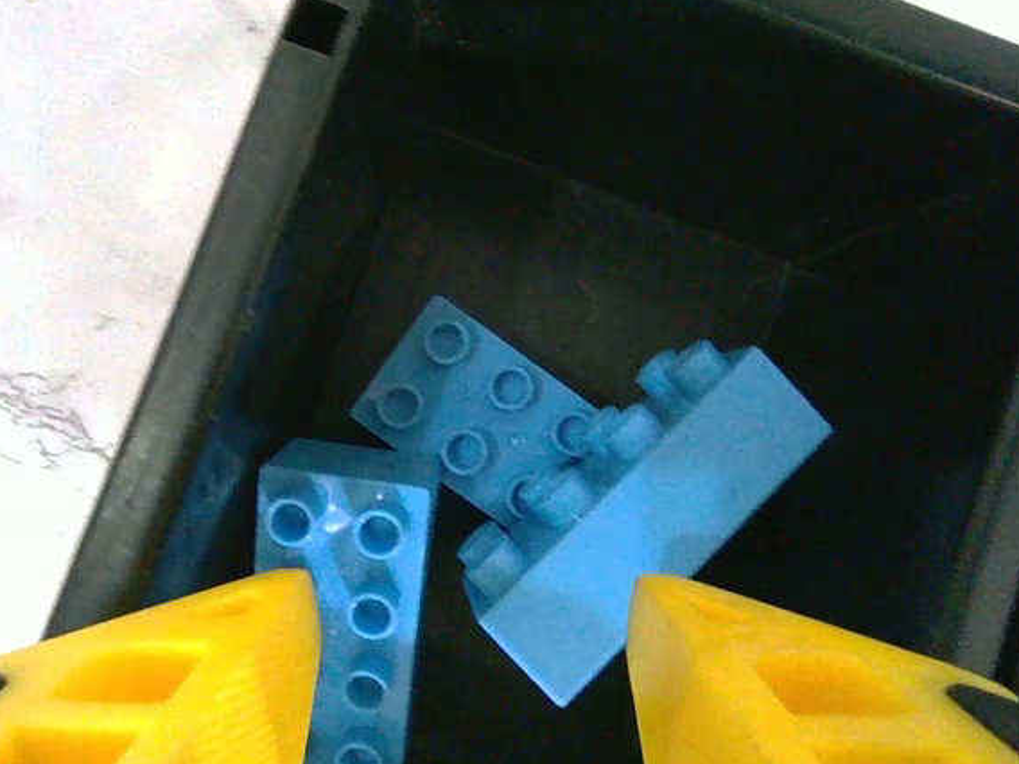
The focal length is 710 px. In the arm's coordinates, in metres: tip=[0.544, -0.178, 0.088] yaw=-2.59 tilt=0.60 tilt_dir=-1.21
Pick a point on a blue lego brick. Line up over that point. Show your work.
Blue lego brick: at (345, 510)
Going straight down, the gripper lands at: (439, 538)
Error right in the picture ≈ -0.019 m
Error up in the picture ≈ 0.011 m
Picture right, in the arm's axes = (cos(yaw), sin(yaw)) = (cos(-2.59), sin(-2.59)) = (-0.852, -0.524)
Picture up, in the arm's axes = (-sin(yaw), cos(yaw)) = (0.524, -0.852)
Move = error right * picture right + error up * picture up = -0.019 * (-0.852, -0.524) + 0.011 * (0.524, -0.852) = (0.022, 0.001) m
Goal = tip + move = (0.544, -0.178) + (0.022, 0.001) = (0.566, -0.177) m
Distance to move = sqrt(0.022^2 + 0.001^2) = 0.022 m
Already lined up (within 0.02 m)? 0.022 >= 0.02, so no
